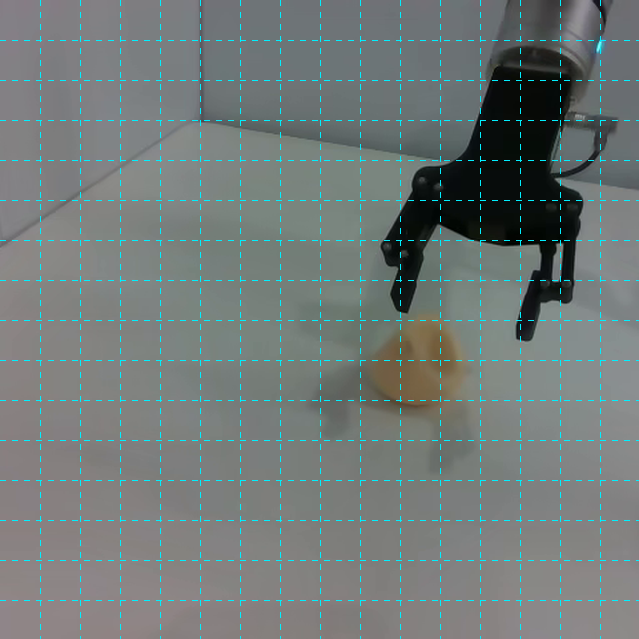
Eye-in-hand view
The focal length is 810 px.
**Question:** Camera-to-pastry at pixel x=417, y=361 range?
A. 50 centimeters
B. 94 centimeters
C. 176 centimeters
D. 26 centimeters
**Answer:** A

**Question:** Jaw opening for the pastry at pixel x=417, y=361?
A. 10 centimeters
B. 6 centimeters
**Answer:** B

